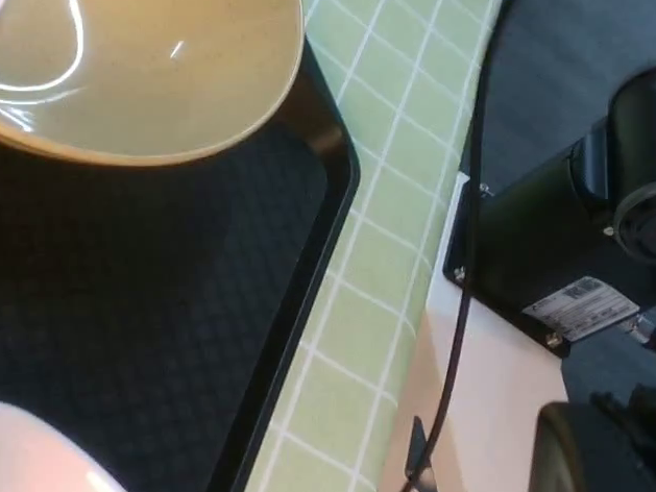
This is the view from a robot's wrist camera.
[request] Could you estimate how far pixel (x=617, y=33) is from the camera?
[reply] That's 261.6 cm.
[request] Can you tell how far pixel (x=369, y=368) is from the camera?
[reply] Approximately 46.9 cm.
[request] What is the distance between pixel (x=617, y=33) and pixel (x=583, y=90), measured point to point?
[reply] ~35.3 cm
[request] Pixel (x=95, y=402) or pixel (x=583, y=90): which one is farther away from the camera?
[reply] Farther: pixel (x=583, y=90)
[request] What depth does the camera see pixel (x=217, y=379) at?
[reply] It's 40.7 cm away.
